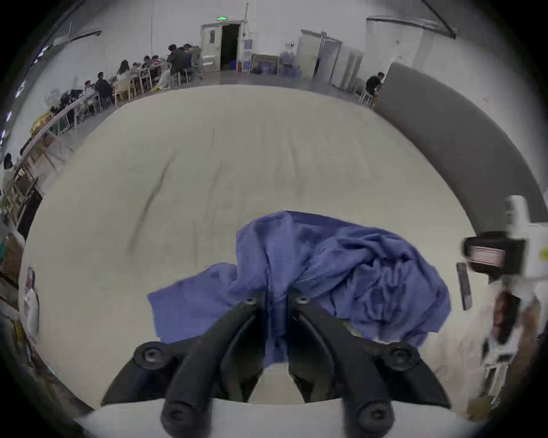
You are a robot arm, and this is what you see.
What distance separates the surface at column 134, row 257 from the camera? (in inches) about 7.1 in
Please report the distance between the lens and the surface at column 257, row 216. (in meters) about 0.251 m
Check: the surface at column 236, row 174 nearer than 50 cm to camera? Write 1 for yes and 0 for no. 1
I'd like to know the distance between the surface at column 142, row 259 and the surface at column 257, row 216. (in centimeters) about 19.2 cm
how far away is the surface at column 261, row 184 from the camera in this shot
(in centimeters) about 28.9 cm
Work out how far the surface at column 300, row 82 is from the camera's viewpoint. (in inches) about 149.4 in
